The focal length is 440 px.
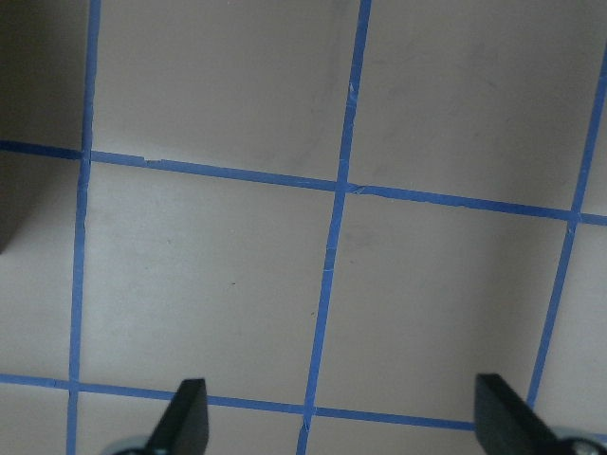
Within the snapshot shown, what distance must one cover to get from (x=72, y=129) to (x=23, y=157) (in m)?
0.06

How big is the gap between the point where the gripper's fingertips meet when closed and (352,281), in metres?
0.31

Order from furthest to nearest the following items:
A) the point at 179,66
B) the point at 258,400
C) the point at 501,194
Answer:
the point at 258,400 > the point at 501,194 > the point at 179,66

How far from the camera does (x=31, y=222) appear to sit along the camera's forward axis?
1.454 feet

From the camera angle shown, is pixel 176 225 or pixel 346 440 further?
pixel 346 440

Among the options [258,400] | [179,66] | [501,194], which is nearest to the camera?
[179,66]

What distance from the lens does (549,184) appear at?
453 millimetres

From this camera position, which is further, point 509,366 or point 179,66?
point 509,366

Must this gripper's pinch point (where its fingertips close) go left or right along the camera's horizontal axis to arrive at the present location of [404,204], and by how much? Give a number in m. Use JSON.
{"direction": "right", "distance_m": 0.090}

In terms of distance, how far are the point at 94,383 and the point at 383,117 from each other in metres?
0.41

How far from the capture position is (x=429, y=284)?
468 mm

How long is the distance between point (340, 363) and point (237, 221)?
190 millimetres

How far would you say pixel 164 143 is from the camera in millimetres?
435

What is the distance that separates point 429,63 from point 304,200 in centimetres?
18.0

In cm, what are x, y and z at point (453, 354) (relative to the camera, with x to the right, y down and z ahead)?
(16.2, 13.9, 48.2)

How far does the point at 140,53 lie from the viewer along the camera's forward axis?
419mm

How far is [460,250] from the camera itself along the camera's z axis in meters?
0.46

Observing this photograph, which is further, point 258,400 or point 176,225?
point 258,400

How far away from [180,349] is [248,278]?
4.24 inches

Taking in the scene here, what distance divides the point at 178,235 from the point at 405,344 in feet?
0.88

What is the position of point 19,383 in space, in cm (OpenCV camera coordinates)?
(-30.8, 16.8, 47.2)

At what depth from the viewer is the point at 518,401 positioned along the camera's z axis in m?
0.12

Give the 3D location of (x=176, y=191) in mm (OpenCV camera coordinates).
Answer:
(-129, -37, 443)

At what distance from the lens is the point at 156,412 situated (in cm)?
48.3

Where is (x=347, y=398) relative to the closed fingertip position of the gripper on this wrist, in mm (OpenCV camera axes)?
(35, 131, 327)

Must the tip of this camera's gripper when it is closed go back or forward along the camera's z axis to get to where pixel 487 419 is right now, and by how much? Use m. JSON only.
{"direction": "back", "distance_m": 0.026}

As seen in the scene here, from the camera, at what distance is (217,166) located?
440mm
